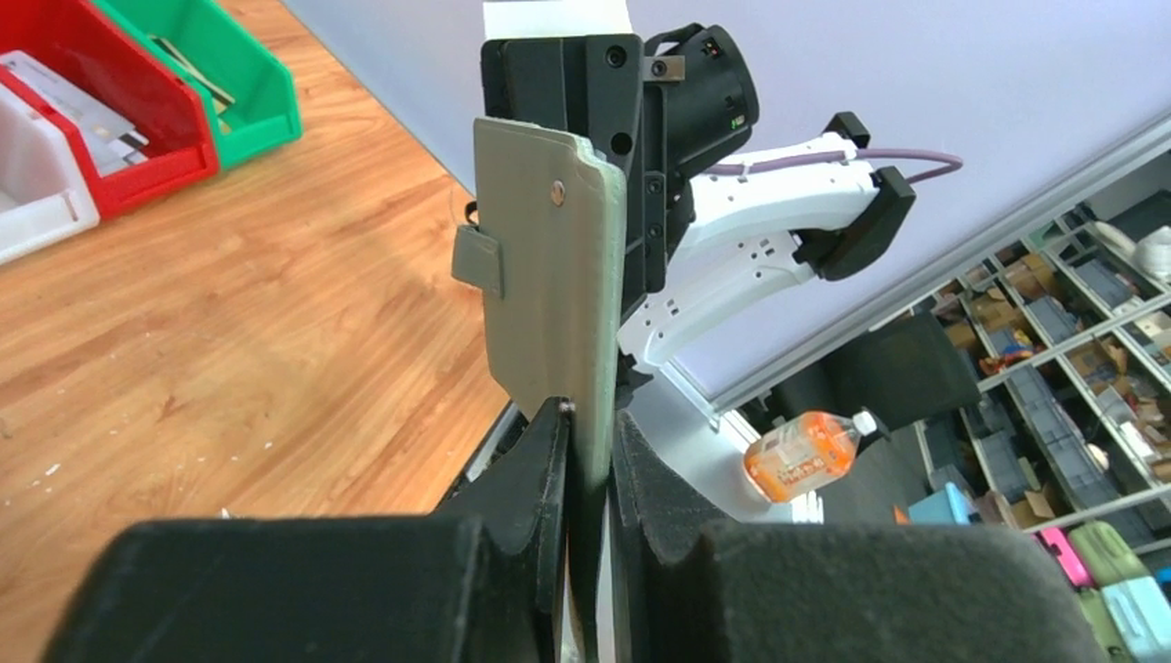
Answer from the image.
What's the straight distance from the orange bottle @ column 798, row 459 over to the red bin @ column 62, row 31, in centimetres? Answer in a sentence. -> The straight-line distance between the orange bottle @ column 798, row 459 and the red bin @ column 62, row 31 is 94.4 cm.
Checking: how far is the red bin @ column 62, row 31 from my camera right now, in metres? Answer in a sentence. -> The red bin @ column 62, row 31 lies at roughly 0.477 m from the camera.
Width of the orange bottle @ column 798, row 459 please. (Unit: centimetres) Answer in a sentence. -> To grasp the orange bottle @ column 798, row 459, the gripper must open about 10.6 cm.
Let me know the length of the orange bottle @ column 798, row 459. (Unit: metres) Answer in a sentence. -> In the real world, the longest dimension of the orange bottle @ column 798, row 459 is about 0.204 m.
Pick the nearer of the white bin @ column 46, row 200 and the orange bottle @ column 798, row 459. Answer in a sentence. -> For the white bin @ column 46, row 200 versus the orange bottle @ column 798, row 459, closer to the camera is the white bin.
